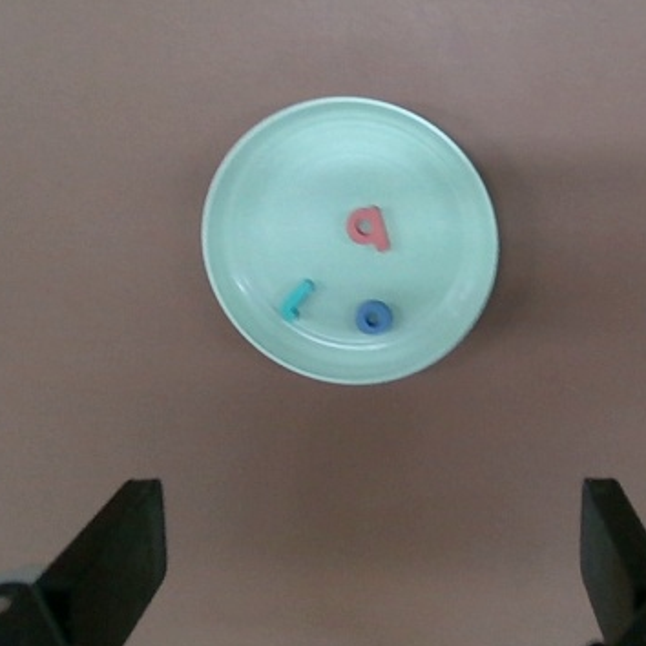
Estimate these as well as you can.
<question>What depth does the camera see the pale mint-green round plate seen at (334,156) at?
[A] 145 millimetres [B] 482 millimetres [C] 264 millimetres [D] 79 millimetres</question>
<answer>[B] 482 millimetres</answer>
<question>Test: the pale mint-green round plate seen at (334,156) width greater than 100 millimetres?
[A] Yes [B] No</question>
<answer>[A] Yes</answer>
